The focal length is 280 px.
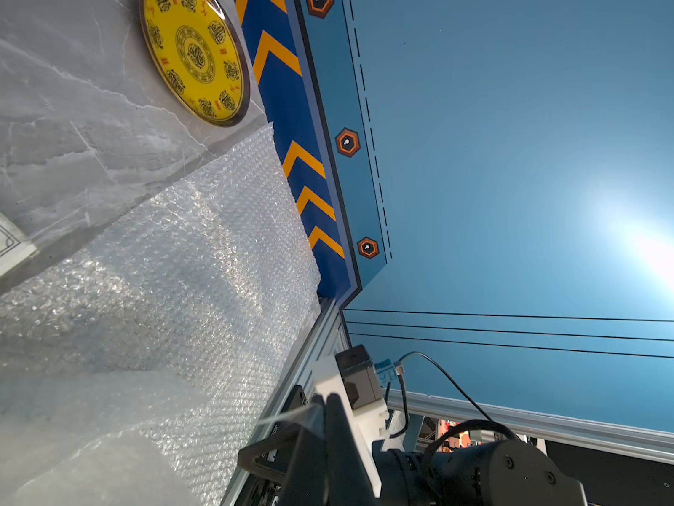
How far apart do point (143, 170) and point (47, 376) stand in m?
0.17

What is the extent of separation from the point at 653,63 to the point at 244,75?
0.49m

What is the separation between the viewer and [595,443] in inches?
23.21

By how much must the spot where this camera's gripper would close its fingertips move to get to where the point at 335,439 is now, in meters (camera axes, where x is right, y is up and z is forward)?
(0.003, 0.004, -0.022)

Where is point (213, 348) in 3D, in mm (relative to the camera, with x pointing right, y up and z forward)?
(-144, -104, 326)

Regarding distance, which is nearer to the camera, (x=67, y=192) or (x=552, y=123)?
(x=67, y=192)

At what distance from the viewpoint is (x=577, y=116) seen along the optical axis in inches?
14.78

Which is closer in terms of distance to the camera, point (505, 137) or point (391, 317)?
point (505, 137)

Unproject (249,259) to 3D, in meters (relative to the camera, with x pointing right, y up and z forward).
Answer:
(-0.121, -0.008, 0.384)

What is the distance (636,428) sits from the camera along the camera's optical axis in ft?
1.90

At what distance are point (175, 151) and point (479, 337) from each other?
0.61 m

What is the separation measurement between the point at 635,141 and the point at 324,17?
44.2 centimetres

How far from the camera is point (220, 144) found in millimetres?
352

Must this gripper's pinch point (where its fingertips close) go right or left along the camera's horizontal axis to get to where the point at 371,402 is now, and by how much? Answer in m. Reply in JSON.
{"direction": "right", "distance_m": 0.028}

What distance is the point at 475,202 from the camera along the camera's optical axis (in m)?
0.47

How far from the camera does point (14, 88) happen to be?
0.18m

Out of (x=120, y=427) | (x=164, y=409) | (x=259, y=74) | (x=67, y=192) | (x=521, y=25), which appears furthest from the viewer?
(x=259, y=74)

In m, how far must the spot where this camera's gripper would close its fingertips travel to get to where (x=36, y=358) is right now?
0.22

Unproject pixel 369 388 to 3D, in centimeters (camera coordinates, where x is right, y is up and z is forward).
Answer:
(2.3, -9.2, 20.9)

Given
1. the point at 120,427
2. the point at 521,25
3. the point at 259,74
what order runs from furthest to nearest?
the point at 259,74, the point at 521,25, the point at 120,427

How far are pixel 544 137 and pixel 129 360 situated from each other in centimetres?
54.7

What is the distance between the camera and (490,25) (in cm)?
35.9

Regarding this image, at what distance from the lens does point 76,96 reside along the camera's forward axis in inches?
8.43

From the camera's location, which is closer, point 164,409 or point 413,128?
point 164,409

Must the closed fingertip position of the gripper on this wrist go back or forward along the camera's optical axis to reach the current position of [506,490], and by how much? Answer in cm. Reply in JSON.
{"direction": "forward", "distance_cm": 8.9}

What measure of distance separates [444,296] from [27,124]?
0.60 metres

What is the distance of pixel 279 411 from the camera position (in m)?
0.46
